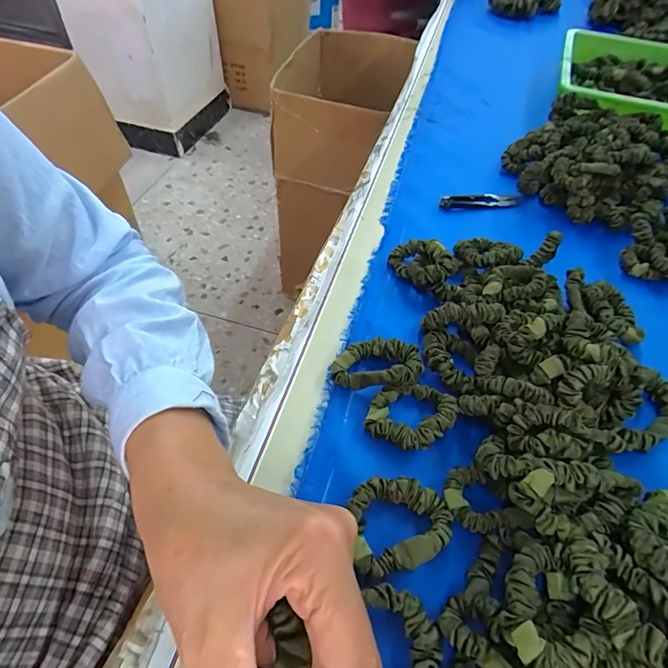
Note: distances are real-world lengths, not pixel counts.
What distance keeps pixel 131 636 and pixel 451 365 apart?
0.887 ft

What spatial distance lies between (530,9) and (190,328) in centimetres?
111.4

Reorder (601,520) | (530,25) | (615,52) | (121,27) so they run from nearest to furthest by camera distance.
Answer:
(601,520) → (615,52) → (530,25) → (121,27)

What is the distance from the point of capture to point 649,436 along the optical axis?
1.042 feet

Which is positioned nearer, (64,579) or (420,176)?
(64,579)

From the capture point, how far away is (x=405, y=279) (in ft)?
1.39

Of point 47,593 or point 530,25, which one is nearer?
point 47,593

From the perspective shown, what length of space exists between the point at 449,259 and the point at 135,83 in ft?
5.29

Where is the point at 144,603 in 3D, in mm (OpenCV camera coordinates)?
(-108, 154, 247)

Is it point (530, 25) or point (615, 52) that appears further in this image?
point (530, 25)

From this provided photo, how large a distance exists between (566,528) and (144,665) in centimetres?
24.4

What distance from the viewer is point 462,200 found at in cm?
51.0

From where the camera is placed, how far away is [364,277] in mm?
424

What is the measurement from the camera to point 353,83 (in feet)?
3.85

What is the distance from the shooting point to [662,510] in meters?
0.24

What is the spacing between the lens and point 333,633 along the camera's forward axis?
14.9cm

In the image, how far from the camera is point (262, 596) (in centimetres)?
15.8

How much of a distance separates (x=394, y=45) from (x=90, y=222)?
107.1cm

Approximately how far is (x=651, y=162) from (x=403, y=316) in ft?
1.19

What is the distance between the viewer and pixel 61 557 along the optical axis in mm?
331

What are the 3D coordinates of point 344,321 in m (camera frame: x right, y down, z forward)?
(0.009, -0.011, 0.385)

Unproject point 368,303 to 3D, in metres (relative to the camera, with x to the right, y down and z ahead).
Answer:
(0.033, -0.029, 0.407)

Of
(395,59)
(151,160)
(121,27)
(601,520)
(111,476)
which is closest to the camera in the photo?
(601,520)
